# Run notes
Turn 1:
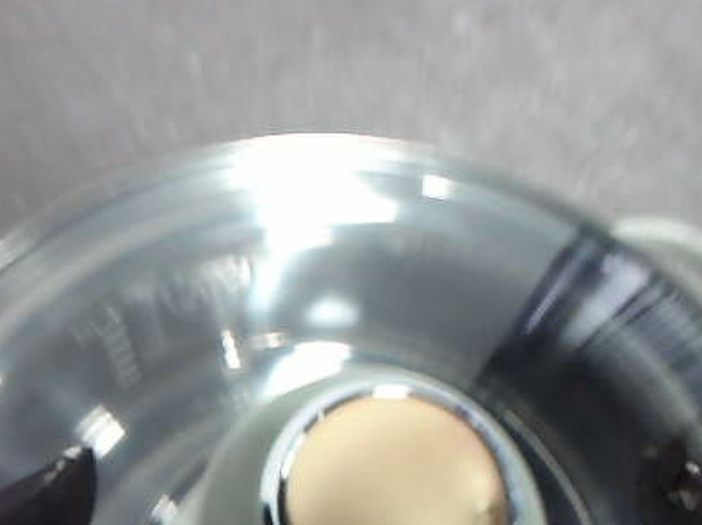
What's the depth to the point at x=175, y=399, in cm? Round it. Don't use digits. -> Twenty-six centimetres.
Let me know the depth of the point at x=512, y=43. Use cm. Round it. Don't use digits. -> Forty-seven centimetres.
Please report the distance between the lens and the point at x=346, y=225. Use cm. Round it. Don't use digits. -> Twenty-four centimetres.
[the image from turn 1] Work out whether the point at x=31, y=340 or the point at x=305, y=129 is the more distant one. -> The point at x=305, y=129.
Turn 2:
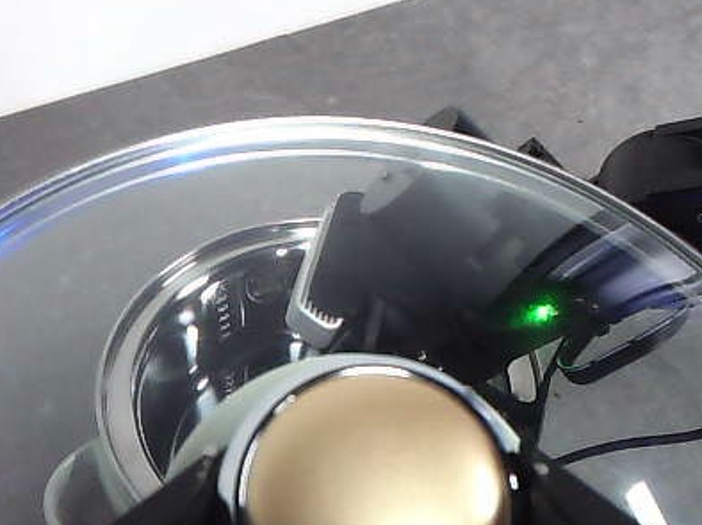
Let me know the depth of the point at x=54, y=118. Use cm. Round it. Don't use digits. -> Eighty-one centimetres.
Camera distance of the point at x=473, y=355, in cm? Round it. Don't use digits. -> Twenty-three centimetres.
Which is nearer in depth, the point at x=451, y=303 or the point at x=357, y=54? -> The point at x=451, y=303.
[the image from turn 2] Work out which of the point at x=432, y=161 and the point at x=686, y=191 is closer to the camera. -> The point at x=432, y=161.
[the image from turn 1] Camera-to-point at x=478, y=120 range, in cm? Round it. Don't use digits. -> Forty-four centimetres.
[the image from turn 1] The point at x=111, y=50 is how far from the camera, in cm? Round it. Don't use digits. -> Forty-four centimetres.
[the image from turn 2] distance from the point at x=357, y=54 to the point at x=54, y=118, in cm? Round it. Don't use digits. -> Thirty-three centimetres.
